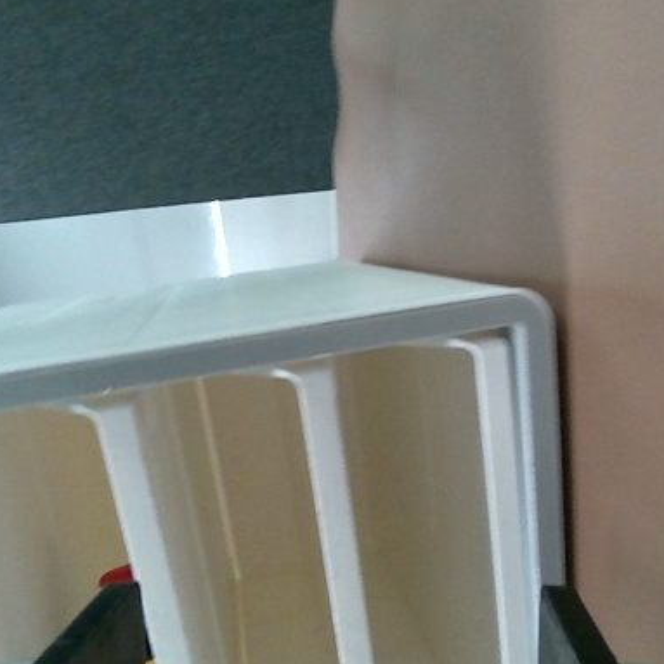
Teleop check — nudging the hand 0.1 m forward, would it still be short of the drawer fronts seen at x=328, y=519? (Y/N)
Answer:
N
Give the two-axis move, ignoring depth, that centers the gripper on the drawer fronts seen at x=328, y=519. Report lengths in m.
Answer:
Approximately 0.009 m left and 0.001 m up.
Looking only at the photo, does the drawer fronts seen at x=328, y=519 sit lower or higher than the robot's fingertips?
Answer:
In the photo, the drawer fronts seen at x=328, y=519 appears higher than the robot's fingertips.
